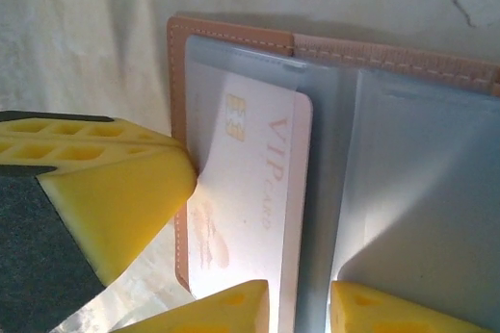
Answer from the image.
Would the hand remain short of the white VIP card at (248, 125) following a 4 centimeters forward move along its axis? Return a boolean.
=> False
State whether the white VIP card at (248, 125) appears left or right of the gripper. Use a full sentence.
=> For alignment with the white VIP card at (248, 125), the direction of travel is left.
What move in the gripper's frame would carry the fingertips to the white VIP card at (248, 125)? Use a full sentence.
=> You'd move 1.3 centimeters to the left, 3.8 centimeters up and 2.1 centimeters forward.
